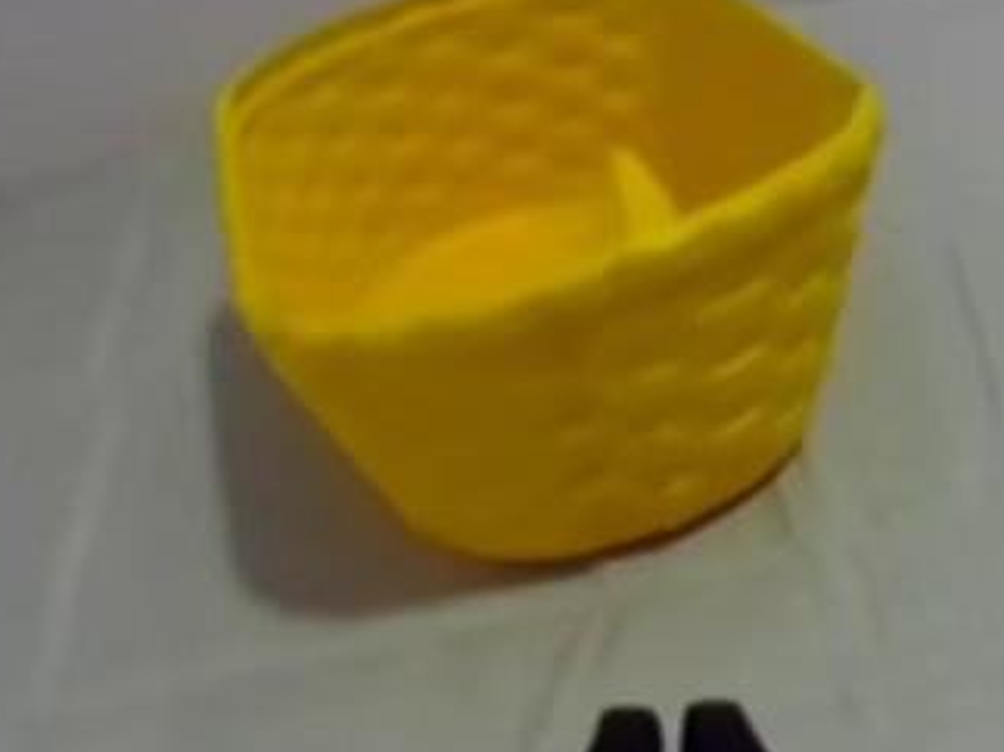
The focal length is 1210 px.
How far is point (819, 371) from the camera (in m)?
0.369
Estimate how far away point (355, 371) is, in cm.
30.5
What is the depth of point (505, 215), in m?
0.501
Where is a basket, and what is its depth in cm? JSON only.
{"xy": [548, 156], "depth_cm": 49.5}
